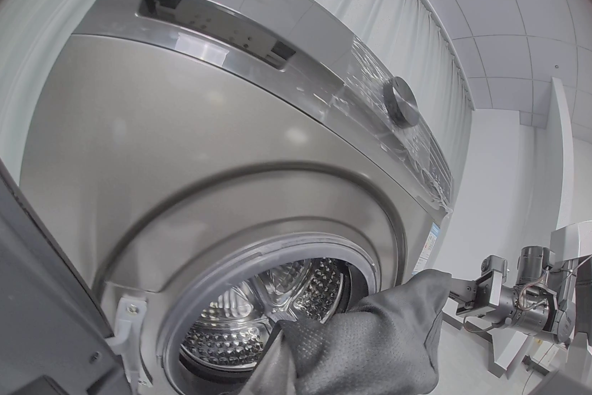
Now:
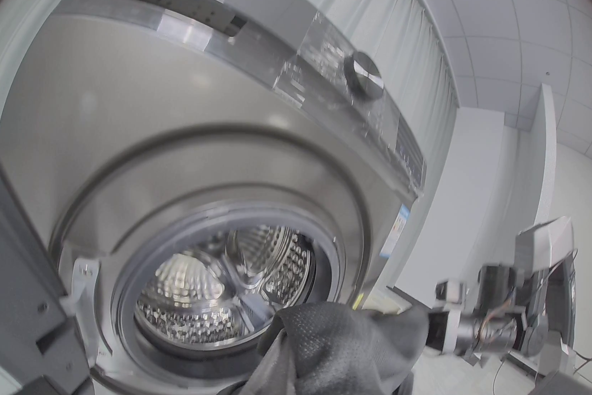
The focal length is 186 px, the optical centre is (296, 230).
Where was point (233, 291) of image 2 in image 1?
[261, 310]
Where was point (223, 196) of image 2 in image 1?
[274, 233]
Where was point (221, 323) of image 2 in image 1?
[249, 341]
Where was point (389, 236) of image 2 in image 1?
[421, 254]
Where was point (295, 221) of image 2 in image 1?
[340, 251]
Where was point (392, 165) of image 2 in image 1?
[425, 187]
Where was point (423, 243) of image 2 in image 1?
[446, 252]
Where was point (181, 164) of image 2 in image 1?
[232, 203]
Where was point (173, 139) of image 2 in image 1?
[225, 179]
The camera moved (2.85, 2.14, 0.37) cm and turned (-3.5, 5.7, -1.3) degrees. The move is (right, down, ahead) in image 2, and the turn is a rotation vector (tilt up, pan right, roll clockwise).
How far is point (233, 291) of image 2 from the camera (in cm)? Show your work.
In image 1: (261, 310)
Lens distortion: small
Corrected for the turn = (261, 310) rotated by (3.5, -5.7, 1.3) degrees = (241, 298)
Parallax in x = 241 - 233 = 8 px, too small to triangulate
Depth by eye ~ 55.0 cm
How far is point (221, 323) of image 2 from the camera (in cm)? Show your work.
In image 1: (249, 341)
Lens distortion: too large to triangulate
Depth by eye ~ 46.0 cm
